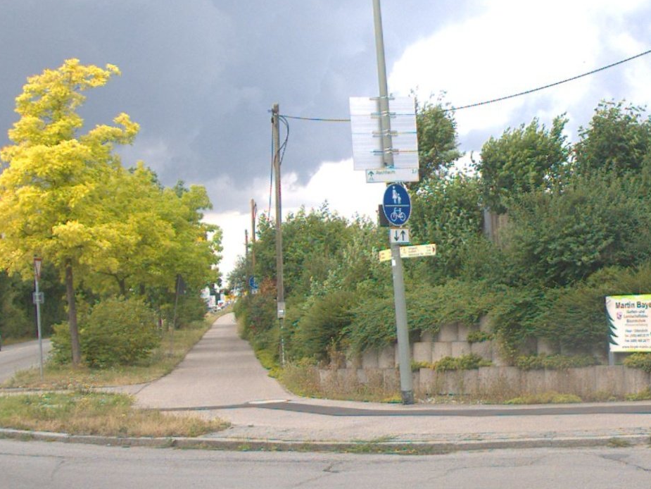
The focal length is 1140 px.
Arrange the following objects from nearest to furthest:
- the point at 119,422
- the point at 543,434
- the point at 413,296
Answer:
the point at 543,434 < the point at 119,422 < the point at 413,296

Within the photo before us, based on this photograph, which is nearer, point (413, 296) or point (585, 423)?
point (585, 423)

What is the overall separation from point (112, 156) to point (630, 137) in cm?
1686

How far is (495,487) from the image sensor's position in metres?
9.13

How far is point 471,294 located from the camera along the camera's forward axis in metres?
18.0

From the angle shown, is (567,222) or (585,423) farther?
(567,222)

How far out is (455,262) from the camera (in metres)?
21.0

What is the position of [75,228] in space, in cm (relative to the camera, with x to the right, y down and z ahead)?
(-560, -33, 2655)

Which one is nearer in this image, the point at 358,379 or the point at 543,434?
the point at 543,434

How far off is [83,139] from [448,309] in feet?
49.5

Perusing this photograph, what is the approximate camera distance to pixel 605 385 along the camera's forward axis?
14.9m

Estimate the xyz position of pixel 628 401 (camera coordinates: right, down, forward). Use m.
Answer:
(3.75, 1.84, 13.75)

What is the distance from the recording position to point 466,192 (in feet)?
71.4

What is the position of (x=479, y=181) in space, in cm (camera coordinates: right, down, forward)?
(260, -102, 1908)

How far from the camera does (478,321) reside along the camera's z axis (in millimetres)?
17750

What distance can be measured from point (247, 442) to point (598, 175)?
270 inches

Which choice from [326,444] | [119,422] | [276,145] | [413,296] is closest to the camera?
[326,444]

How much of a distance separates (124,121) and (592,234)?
17.7m

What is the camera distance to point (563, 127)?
18.7 m

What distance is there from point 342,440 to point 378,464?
1715 millimetres

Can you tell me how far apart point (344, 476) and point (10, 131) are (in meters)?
20.1

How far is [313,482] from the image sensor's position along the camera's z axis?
1018 centimetres

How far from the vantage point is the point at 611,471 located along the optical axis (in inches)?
372
